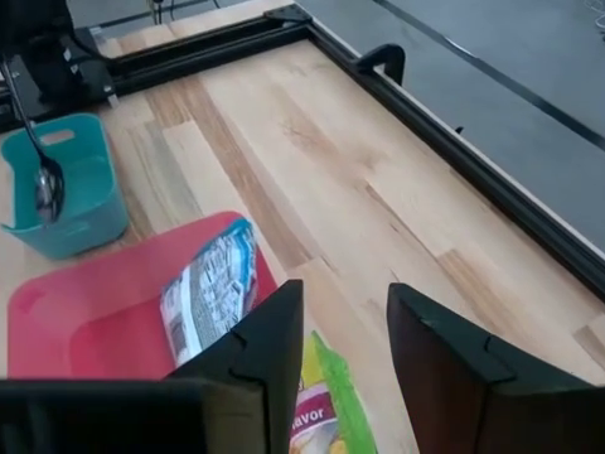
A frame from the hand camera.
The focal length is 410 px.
Prompt: Depth to the spot at (395, 178), please.
Response: About 456 millimetres.

Prompt: What's the as-the-crow-flies distance from the spot at (395, 178) to the spot at (581, 315)?
Response: About 219 millimetres.

Prompt: Less than 3500 millimetres between the lens and the spot at (560, 78)?
Response: Yes.

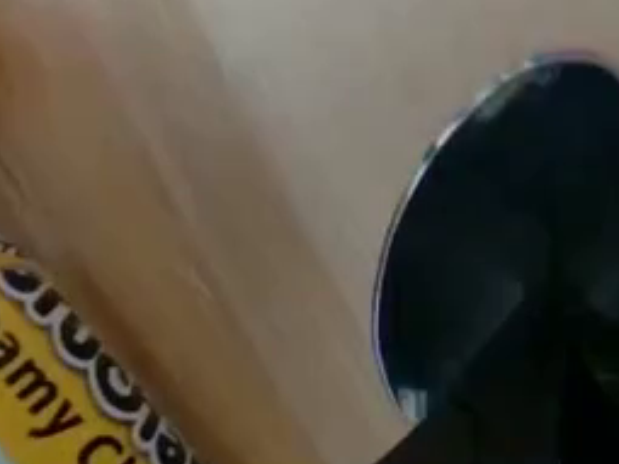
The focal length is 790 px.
Prompt: Depth to the spot at (59, 229), please.
Response: About 125 millimetres.

Prompt: What's the as-the-crow-flies distance from the spot at (59, 229) to the spot at (566, 185)?
Response: About 73 millimetres.

Prompt: Less than 200 millimetres between the lens and the spot at (406, 142)?
Response: Yes.

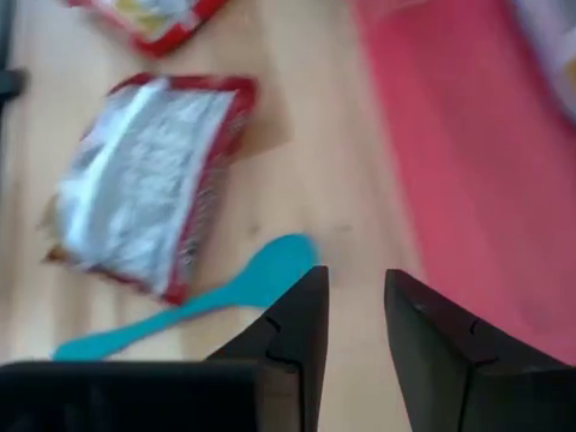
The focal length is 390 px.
Prompt: Depth to the spot at (118, 261), please.
Response: About 225 millimetres.

Prompt: What's the as-the-crow-flies distance from the spot at (118, 261) to the spot at (6, 132)?
Response: About 202 millimetres.

Prompt: Less than 600 millimetres between the lens and the spot at (6, 132)?
Response: Yes.

